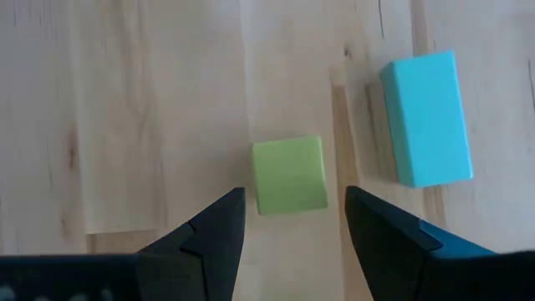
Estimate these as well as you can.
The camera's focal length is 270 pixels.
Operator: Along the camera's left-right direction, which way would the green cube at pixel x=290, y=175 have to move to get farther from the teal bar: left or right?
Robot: Left
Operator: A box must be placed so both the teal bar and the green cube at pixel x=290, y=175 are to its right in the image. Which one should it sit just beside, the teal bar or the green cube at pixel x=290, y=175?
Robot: The green cube
